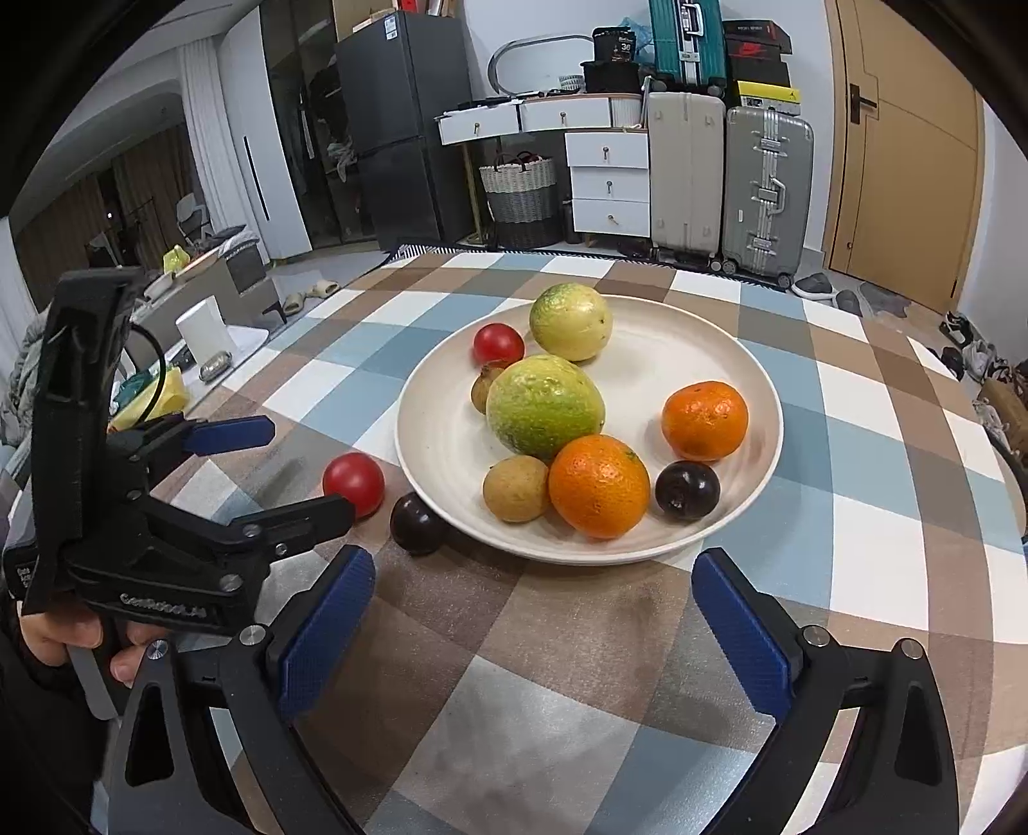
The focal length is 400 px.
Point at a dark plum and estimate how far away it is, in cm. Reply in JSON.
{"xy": [418, 522], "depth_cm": 15.4}
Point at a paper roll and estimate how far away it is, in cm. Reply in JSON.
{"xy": [203, 331], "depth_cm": 49.6}
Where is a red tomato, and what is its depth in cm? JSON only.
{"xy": [354, 483], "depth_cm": 16.6}
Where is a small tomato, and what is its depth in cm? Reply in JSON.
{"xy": [498, 344], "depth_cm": 22.8}
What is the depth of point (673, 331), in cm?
23.9
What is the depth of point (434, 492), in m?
0.17
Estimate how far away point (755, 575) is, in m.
0.14
